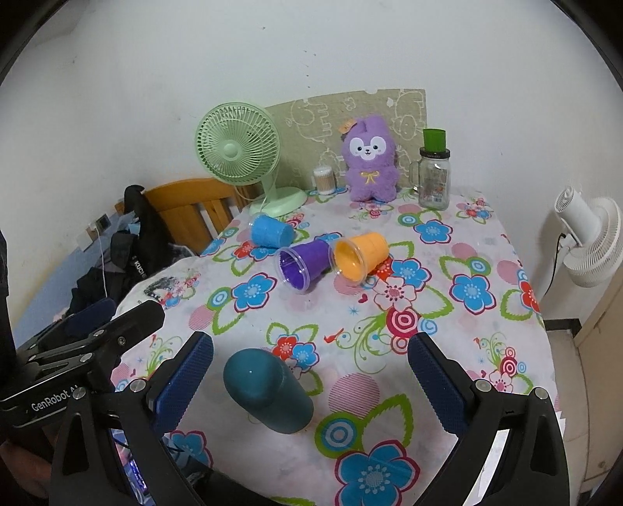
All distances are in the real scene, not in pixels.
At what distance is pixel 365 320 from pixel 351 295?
0.054m

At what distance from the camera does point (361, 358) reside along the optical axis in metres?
0.282

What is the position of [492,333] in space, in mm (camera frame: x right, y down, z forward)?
(251, 91, 248)

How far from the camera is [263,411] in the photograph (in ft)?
0.550

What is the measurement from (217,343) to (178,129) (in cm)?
79.8

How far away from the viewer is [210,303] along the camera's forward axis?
0.423 metres

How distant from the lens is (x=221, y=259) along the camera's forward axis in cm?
52.9

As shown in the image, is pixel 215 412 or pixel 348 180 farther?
pixel 348 180

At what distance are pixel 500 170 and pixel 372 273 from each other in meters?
0.533

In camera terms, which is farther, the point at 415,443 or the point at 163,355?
the point at 163,355

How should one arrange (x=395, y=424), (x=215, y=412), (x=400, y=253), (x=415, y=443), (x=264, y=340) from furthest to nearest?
(x=400, y=253) > (x=264, y=340) > (x=215, y=412) > (x=395, y=424) > (x=415, y=443)

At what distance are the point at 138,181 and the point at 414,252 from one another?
122.4cm

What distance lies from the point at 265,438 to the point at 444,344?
24.7cm

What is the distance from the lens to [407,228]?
469mm

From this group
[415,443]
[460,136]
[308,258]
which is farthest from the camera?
[460,136]

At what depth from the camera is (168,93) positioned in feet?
1.939

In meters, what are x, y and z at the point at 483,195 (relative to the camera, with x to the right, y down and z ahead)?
(0.485, -0.197, 0.519)

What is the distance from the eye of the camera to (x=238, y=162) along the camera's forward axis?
50.2 cm

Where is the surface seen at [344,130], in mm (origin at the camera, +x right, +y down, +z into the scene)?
(91, -357, 552)

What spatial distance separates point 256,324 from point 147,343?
237 millimetres

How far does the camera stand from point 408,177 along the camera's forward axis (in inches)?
24.06

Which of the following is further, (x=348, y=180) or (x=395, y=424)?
(x=348, y=180)

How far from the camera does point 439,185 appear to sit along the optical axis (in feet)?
1.503
